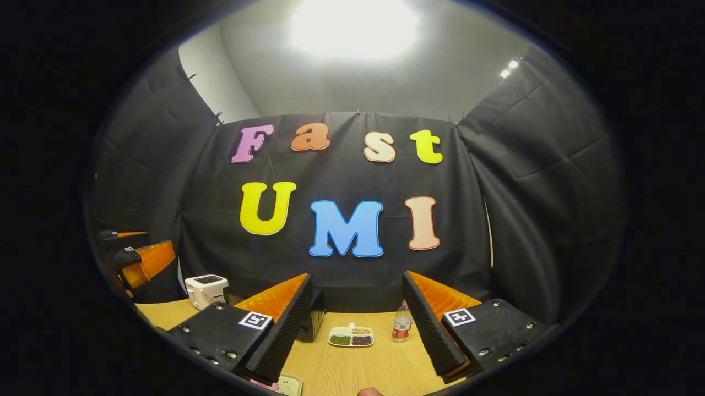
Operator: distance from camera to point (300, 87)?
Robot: 187.4cm.
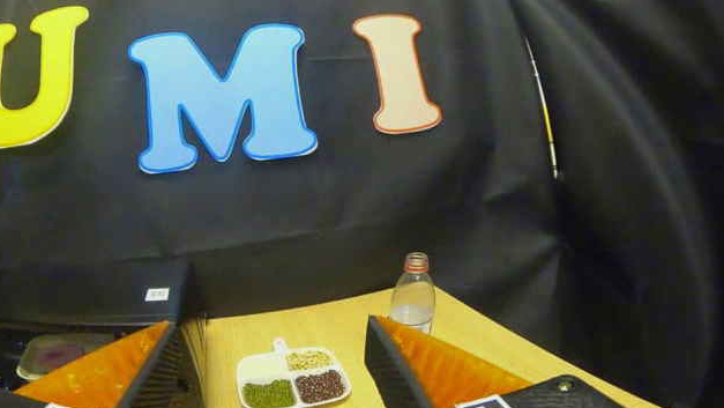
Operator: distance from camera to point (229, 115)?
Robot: 59.7cm.
